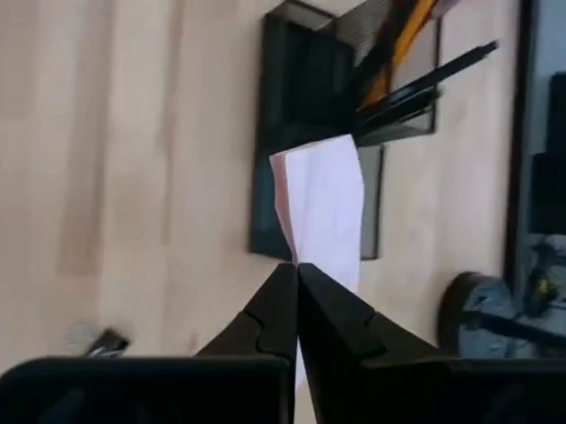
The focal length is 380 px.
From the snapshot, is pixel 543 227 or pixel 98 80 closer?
pixel 98 80

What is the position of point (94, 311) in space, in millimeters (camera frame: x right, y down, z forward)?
(-131, 69, 255)

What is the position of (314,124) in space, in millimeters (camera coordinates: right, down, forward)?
(27, -77, 338)

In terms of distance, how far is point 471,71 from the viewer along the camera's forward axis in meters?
0.496

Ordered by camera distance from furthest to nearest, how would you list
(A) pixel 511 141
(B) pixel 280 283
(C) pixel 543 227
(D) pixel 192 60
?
(C) pixel 543 227 → (A) pixel 511 141 → (D) pixel 192 60 → (B) pixel 280 283

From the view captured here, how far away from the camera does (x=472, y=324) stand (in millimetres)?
475

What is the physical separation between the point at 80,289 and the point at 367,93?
25.6 centimetres

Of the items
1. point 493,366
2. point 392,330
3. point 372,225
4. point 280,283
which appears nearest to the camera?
point 493,366

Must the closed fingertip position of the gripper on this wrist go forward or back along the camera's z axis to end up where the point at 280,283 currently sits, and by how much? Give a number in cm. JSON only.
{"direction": "back", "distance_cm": 2.1}

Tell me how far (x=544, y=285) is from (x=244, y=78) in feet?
9.156

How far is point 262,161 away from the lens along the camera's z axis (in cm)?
31.9

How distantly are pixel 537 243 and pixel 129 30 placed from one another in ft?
9.259

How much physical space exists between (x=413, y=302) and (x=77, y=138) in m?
0.390

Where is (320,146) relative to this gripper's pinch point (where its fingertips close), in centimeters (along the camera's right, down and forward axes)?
(1.0, -4.2, 2.4)

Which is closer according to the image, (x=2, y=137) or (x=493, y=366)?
(x=493, y=366)

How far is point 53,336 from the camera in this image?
0.241 m

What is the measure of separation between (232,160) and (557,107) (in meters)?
2.790

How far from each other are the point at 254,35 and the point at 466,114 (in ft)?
1.020

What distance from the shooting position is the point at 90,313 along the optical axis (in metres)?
0.254

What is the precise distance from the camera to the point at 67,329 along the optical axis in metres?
0.246

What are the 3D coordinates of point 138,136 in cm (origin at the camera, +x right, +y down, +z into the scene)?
(-10.4, -5.5, 26.7)

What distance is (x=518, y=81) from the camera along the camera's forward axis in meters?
0.561

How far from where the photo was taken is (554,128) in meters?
2.424

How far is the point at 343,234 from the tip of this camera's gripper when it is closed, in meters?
0.044

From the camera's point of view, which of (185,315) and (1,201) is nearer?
(1,201)

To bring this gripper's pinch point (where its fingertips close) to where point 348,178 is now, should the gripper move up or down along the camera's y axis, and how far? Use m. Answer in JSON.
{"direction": "up", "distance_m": 0.032}

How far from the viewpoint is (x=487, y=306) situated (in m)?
0.492
